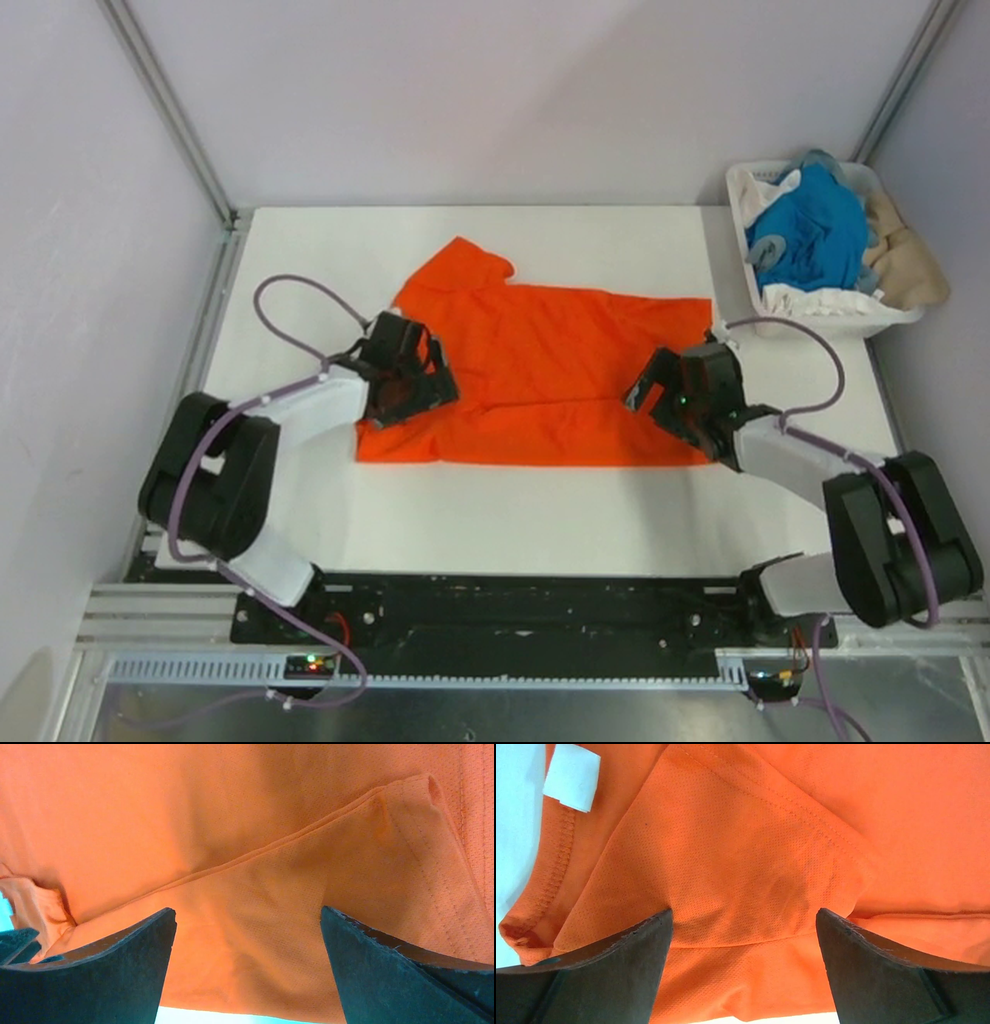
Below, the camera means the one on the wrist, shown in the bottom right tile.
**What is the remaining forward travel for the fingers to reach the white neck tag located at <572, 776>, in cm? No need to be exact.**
3 cm.

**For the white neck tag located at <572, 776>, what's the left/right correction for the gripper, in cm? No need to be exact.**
Left 8 cm.

